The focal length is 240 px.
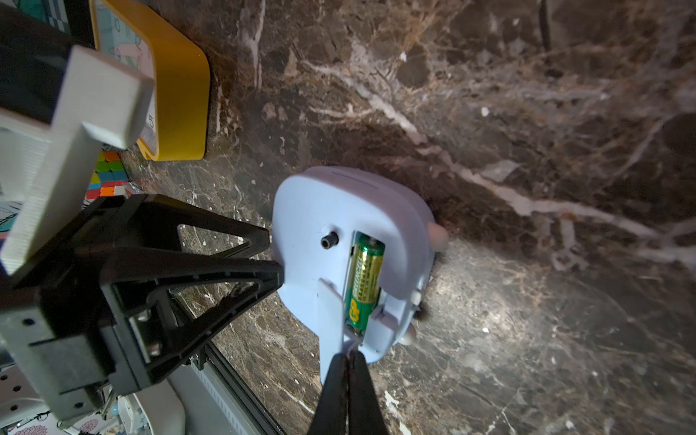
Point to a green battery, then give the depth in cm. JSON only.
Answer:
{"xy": [363, 282], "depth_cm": 11.7}

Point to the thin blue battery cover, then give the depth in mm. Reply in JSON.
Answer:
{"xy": [329, 319], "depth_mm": 96}

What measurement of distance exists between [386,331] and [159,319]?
0.366 ft

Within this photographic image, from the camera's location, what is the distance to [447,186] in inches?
4.76

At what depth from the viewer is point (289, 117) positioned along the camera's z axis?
17.2 centimetres

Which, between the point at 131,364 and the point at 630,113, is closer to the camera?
the point at 630,113

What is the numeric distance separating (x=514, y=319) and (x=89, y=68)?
0.672ft

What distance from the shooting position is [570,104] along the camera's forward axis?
0.09 metres

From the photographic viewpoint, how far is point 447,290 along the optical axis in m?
0.13

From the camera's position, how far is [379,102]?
0.430 ft

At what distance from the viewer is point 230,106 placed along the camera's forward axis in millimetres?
209

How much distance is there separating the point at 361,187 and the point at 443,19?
7.6 cm

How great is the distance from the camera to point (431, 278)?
0.14 meters

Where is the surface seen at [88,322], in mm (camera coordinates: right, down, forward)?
(-106, 38, 101)

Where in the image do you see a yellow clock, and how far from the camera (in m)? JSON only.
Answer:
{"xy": [180, 86], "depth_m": 0.202}

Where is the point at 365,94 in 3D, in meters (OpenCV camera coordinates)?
(0.012, -0.066, 0.135)

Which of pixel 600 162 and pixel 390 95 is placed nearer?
pixel 600 162

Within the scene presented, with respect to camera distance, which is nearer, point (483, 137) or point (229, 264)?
point (483, 137)

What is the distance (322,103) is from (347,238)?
0.09 meters

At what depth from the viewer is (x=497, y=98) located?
10.1 centimetres
